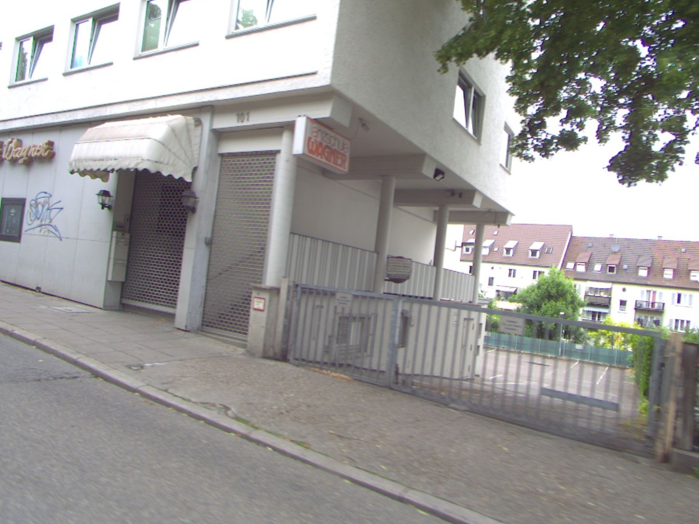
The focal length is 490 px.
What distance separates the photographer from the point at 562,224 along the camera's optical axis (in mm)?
66959

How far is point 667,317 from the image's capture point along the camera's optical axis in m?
55.0

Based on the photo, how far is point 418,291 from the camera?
12.8 m

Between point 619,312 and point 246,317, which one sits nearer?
point 246,317

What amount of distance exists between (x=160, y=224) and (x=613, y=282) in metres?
60.8

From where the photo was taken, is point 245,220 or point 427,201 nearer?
point 245,220

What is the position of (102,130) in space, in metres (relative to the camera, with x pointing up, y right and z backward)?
(2.40, -4.69, -9.50)

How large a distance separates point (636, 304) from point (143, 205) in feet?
198

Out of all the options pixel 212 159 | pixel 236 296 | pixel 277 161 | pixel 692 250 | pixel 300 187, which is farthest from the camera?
pixel 692 250

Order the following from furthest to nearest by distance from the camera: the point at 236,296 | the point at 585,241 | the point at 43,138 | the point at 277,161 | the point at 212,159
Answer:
the point at 585,241 > the point at 43,138 > the point at 236,296 > the point at 212,159 > the point at 277,161

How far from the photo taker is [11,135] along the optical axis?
1322 cm

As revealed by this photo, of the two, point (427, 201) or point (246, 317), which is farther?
point (427, 201)

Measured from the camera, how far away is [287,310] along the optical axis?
790cm

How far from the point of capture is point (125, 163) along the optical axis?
28.2 feet

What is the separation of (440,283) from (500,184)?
11.9 feet

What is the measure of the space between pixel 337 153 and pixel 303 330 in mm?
2948

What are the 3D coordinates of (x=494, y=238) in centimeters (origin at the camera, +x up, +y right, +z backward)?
(322, 2128, -7036)

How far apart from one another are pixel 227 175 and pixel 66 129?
16.8 feet

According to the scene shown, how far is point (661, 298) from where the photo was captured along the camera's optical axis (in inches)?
2185

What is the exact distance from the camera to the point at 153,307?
9.98 m

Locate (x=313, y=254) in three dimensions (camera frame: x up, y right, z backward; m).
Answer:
(0.13, -0.66, -8.94)

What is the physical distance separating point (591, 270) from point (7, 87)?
62.6 meters

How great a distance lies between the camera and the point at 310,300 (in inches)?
345
